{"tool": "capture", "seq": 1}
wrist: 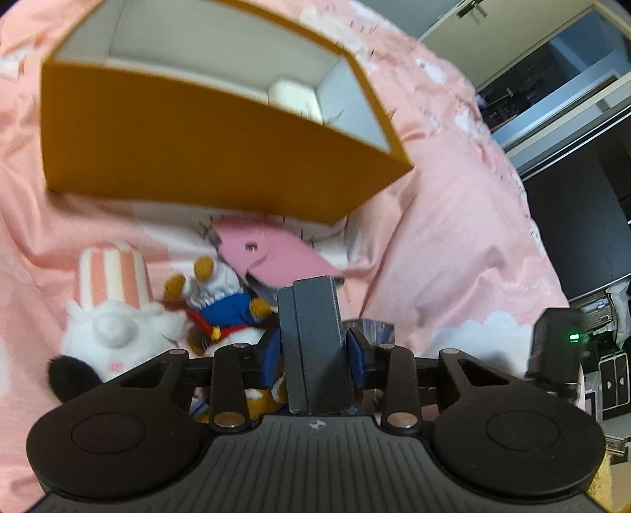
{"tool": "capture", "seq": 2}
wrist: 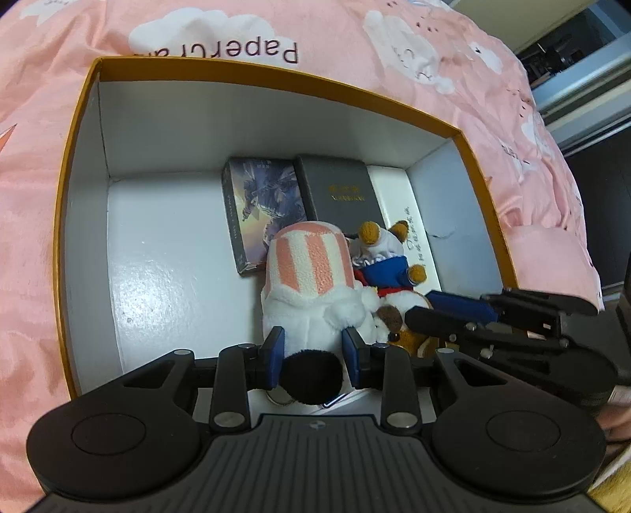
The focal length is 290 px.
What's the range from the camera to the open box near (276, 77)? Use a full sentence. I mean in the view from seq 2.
Looking through the camera, the open box near (276, 77) is about 0.146 meters away.
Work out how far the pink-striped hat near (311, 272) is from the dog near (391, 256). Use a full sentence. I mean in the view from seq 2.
As the crow flies, the pink-striped hat near (311, 272) to the dog near (391, 256) is 0.089 meters.
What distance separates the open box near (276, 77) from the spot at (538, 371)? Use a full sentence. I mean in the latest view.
A straight line from the open box near (276, 77) to the spot at (538, 371) would be 0.220 meters long.
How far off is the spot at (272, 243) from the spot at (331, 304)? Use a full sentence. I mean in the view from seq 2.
A string stretched from the spot at (331, 304) to the spot at (272, 243) would measure 0.052 meters.
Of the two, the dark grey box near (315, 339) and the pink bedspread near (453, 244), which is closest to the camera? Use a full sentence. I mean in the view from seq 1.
Between the pink bedspread near (453, 244) and the dark grey box near (315, 339), the nearer to the camera turns out to be the dark grey box.
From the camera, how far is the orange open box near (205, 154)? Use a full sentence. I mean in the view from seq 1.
Measured from the camera, the orange open box near (205, 154) is 0.180 meters away.
